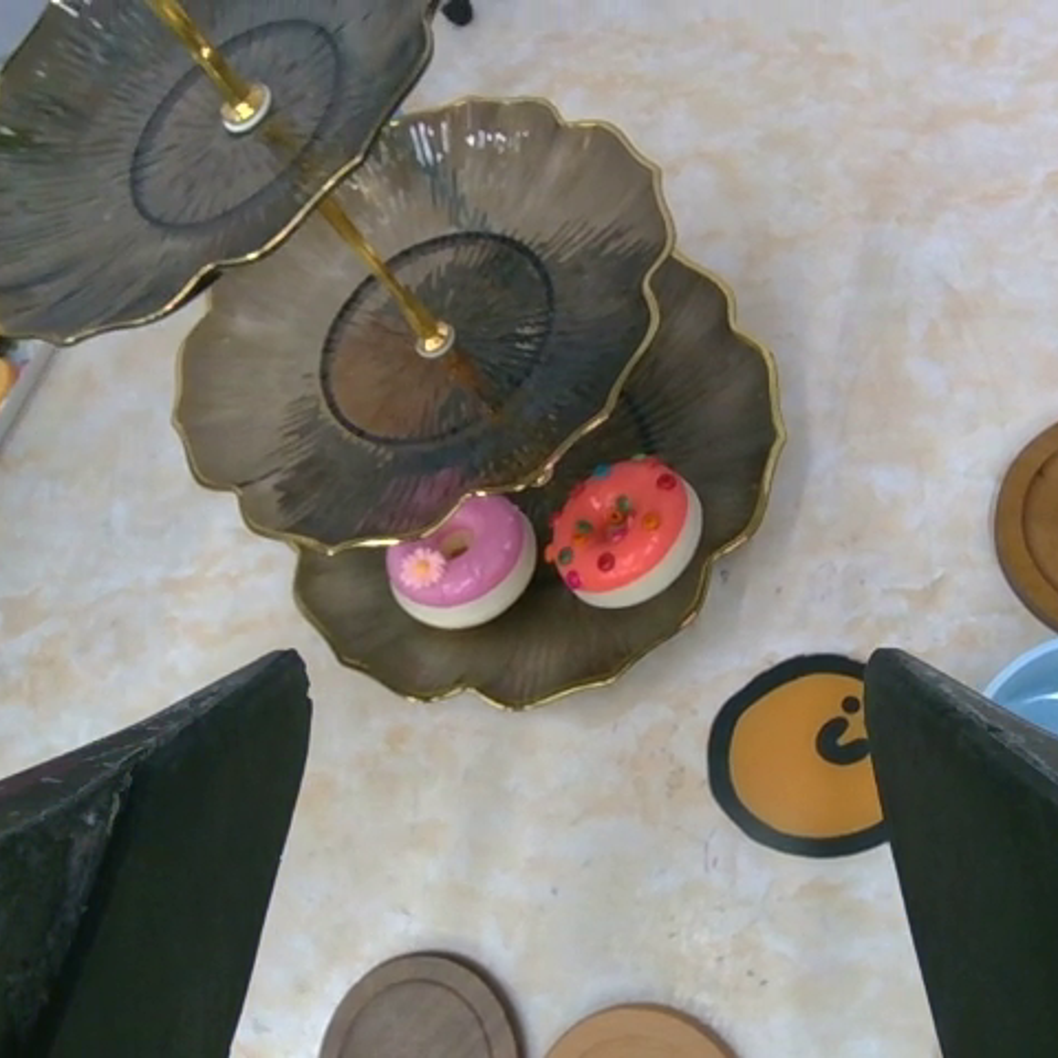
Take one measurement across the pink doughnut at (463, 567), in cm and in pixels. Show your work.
True span ≈ 6.7 cm
Edges: (402, 606), (530, 529)
Span in the image = √((530 − 402)² + (606 − 529)²) = 149 px
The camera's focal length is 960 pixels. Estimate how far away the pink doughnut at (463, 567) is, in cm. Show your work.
Distance = focal length × true span / span in the image = 960 × 6.7 / 149 = 43.2 cm
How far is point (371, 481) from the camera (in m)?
0.34
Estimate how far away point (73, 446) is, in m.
0.58
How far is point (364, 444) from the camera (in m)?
0.36
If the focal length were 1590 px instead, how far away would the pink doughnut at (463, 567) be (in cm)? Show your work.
Distance = focal length × true span / span in the image = 1590 × 6.7 / 149 = 71.5 cm
